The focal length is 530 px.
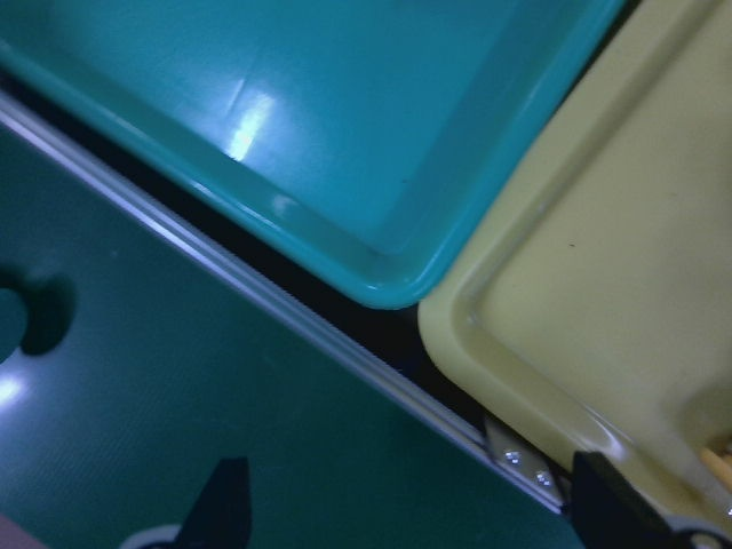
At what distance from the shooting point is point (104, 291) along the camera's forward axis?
0.674ft

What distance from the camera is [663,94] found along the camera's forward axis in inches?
9.06

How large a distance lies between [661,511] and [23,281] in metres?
0.287

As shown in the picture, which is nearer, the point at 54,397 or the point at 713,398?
the point at 54,397

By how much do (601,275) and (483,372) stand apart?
73 mm

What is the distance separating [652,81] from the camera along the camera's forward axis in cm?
22.9

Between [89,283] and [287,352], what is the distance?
0.082 metres

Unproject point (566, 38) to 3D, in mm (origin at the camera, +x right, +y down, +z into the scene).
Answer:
(79, -94, 209)

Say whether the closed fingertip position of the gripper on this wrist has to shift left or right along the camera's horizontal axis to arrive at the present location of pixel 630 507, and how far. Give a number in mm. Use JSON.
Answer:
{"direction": "right", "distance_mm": 45}

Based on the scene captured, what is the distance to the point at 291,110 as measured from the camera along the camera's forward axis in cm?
25.1

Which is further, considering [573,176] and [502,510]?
[573,176]

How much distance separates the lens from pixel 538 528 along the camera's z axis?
198mm

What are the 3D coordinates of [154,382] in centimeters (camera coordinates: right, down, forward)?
(-8.4, 4.2, 20.9)

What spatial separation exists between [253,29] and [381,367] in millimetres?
167

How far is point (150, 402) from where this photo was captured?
8.29 inches

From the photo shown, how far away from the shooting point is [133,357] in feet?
0.684

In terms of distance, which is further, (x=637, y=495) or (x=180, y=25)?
(x=180, y=25)

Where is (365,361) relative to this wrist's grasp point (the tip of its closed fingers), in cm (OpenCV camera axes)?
(-1.3, -2.4, 4.8)

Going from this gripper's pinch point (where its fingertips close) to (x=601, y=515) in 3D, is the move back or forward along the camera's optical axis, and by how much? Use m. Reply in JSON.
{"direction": "back", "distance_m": 0.032}

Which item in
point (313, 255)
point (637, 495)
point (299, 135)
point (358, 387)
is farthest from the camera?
point (299, 135)

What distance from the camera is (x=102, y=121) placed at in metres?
0.237

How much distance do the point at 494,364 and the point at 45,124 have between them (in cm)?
21.3

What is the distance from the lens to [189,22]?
0.826ft

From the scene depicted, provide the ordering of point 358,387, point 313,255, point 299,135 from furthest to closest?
point 299,135, point 313,255, point 358,387

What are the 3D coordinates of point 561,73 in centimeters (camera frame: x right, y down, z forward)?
(7.7, -8.0, 21.0)

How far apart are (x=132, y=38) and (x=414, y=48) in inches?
5.40

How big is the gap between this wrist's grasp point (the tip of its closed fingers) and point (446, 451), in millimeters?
42
